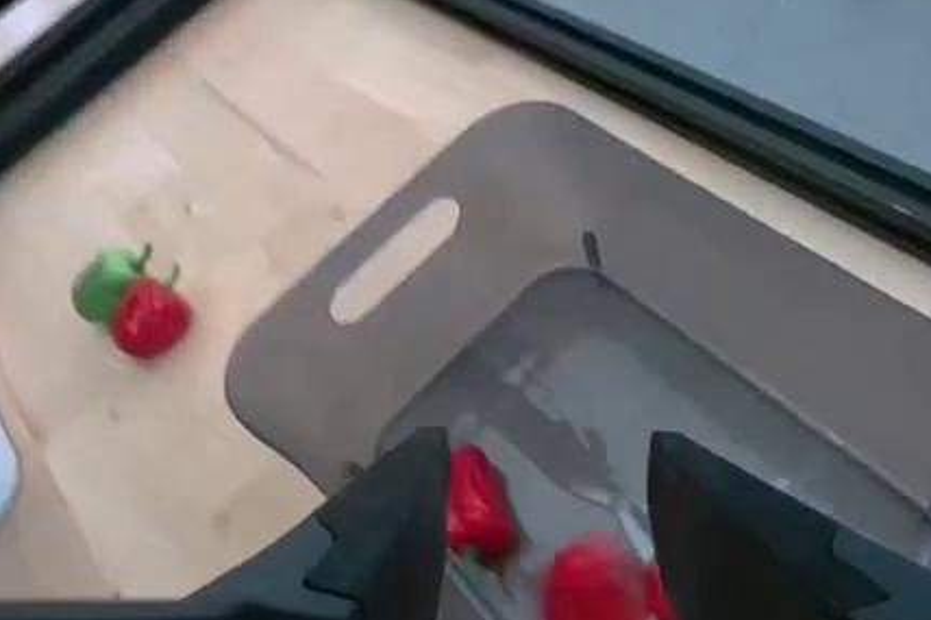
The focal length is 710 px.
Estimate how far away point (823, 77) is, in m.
1.22
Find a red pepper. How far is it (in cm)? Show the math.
Pixel: (481, 534)
Edge pixels: (481, 449), (481, 560)
Size in the image = 560 - 449 = 111 px
Physical size ~ 3.7 cm
Depth = focal length * physical size / size in the image = 710 * 3.7 / 111 = 23.7 cm
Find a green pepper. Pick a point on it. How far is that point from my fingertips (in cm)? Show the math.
Where the fingertips would meet: at (557, 453), depth ~ 10.9 cm
Green pepper: at (116, 268), depth ~ 33.3 cm
Forward = object depth - fingertip depth = 33.3 - 10.9 = 22.4 cm
Right of the fingertips ~ -18.8 cm
Down from the fingertips ~ -4.9 cm
Distance = sqrt(forward**2 + right**2 + down**2) = sqrt(22.4**2 + (-18.8)**2 + (-4.9)**2) = 29.7 cm
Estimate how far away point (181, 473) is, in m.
0.30
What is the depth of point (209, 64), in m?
0.43
